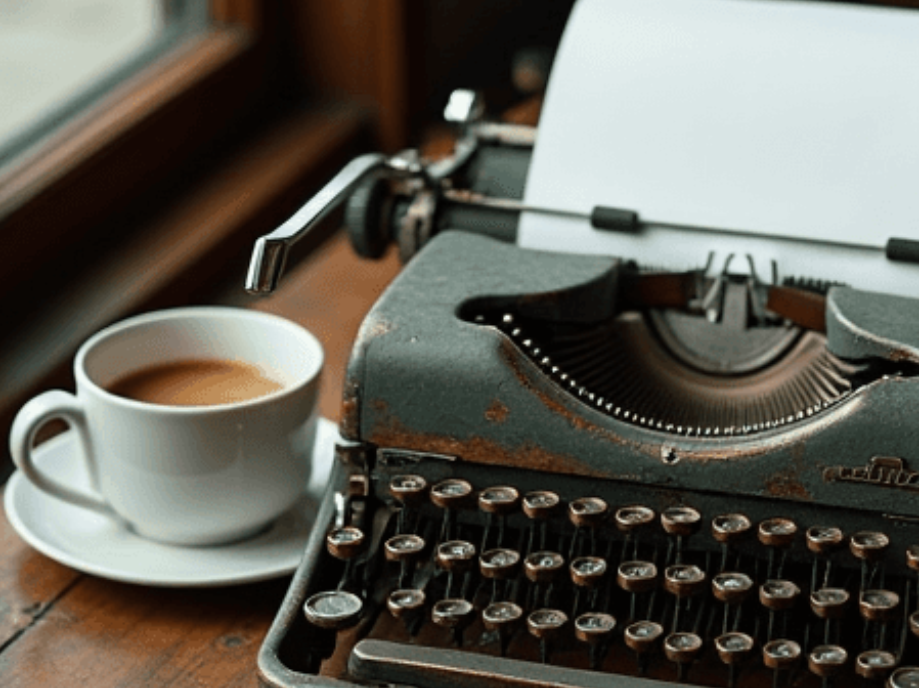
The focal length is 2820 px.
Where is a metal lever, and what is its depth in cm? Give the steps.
Pixel: (305, 222)
Endpoints: (244, 287), (375, 154)
Size in pixels = √((375 − 244)² + (287 − 154)²) = 187 px
Actual size ≈ 7.4 cm
Depth = focal length × actual size ÷ size in pixels = 2820 × 7.4 ÷ 187 = 111.6 cm
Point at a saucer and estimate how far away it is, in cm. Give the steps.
Pixel: (146, 553)
Endpoints: (11, 521), (305, 537)
Size in pixels = √((305 − 11)² + (537 − 521)²) = 294 px
Actual size ≈ 12.1 cm
Depth = focal length × actual size ÷ size in pixels = 2820 × 12.1 ÷ 294 = 116.1 cm
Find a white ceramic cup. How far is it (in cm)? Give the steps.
Pixel: (187, 443)
Endpoints: (15, 455), (314, 406)
Size in pixels = √((314 − 15)² + (455 − 406)²) = 303 px
Actual size ≈ 12.2 cm
Depth = focal length × actual size ÷ size in pixels = 2820 × 12.2 ÷ 303 = 113.5 cm
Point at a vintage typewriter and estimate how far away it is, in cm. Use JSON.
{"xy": [678, 500], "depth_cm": 108.7}
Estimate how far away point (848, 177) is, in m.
1.20
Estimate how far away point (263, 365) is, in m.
1.19
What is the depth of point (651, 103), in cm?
122.5
